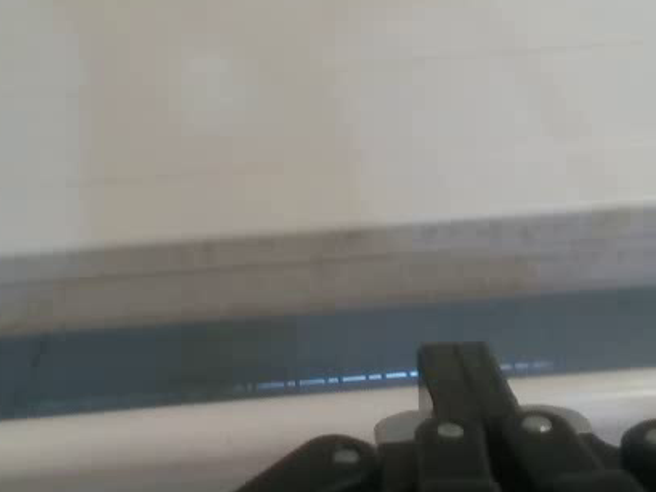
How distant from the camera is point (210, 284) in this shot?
27.6 centimetres

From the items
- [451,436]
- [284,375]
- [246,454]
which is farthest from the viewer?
[284,375]

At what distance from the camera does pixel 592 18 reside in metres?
0.29

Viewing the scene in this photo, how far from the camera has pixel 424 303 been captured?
0.30 meters

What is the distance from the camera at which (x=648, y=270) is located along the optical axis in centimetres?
29.4

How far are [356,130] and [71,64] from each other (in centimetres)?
8.6

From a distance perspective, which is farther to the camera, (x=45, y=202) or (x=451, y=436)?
(x=45, y=202)

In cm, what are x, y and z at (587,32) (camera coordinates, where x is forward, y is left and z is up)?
(28.9, -7.6, 6.3)

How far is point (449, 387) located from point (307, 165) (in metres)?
0.12

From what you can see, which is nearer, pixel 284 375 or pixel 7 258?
pixel 7 258

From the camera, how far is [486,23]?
290mm

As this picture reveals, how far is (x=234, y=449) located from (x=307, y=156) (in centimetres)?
8.2

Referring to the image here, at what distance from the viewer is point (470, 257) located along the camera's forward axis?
0.28 metres

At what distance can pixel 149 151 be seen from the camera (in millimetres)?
269

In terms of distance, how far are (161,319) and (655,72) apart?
160 mm

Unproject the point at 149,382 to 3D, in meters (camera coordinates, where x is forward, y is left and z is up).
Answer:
(0.530, 0.098, -0.075)

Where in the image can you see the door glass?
(174, 369)

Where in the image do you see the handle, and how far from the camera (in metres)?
[92, 444], 0.251 metres

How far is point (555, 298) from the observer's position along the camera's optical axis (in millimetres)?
303
